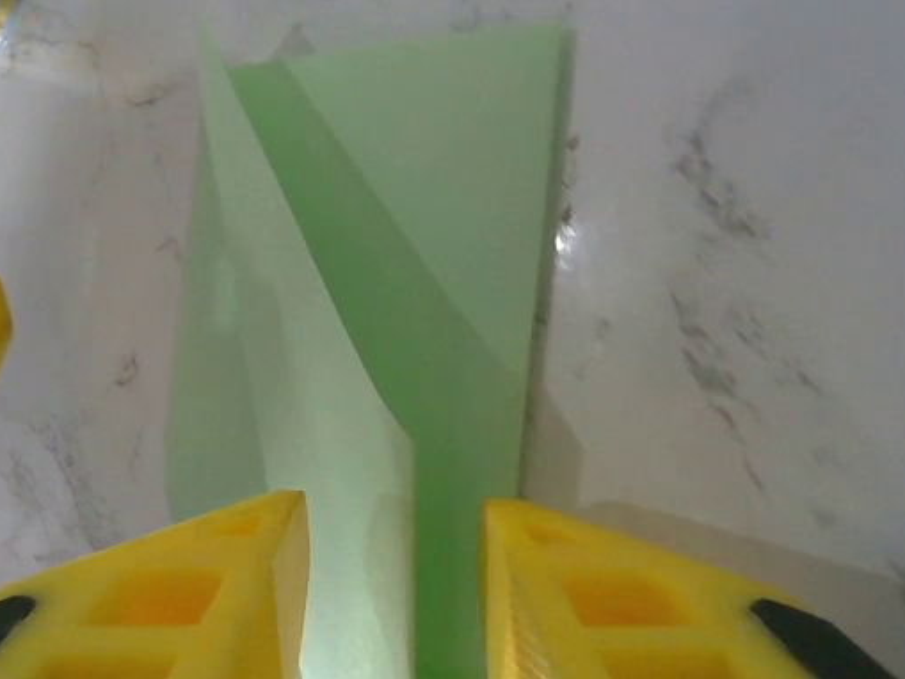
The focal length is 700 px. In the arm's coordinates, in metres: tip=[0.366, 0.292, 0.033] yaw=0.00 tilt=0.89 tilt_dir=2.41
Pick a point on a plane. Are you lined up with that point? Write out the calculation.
Plane: at (409, 237)
Going straight down, the gripper lands at: (477, 506)
Error right in the picture: about -0.013 m
Error up in the picture: about 0.042 m
Picture right, in the arm's axes = (cos(yaw), sin(yaw)) = (cos(0.00), sin(0.00)) = (1.000, 0.000)
Picture up, in the arm's axes = (-sin(yaw), cos(yaw)) = (0.000, 1.000)
Move = error right * picture right + error up * picture up = -0.013 * (1.000, 0.000) + 0.042 * (0.000, 1.000) = (-0.013, 0.042) m
Goal = tip + move = (0.366, 0.292) + (-0.013, 0.042) = (0.353, 0.334) m
Length of the move = sqrt((-0.013)^2 + 0.042^2) = 0.044 m
Lined up (within 0.02 m)? 0.044 >= 0.02, so no
